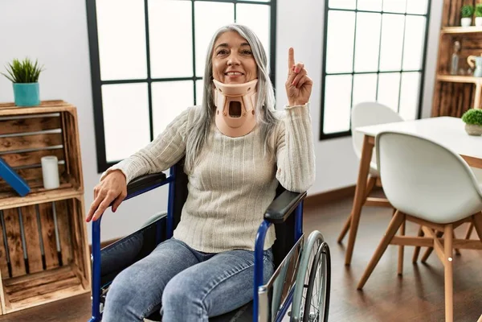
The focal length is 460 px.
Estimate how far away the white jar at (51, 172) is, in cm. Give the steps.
Opposite edges: (49, 155), (52, 189)
Actual size: about 14.5 cm
Apparent size = sqrt((52 - 49)^2 + (189 - 155)^2) = 34 px
Distance from the camera = focal length * actual size / apparent size = 460 * 14.5 / 34 = 196.2 cm
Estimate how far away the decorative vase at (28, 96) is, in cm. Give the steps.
Opposite edges: (13, 94), (39, 94)
Actual size: about 10.6 cm
Apparent size = 39 - 13 = 26 px
Distance from the camera = focal length * actual size / apparent size = 460 * 10.6 / 26 = 187.5 cm
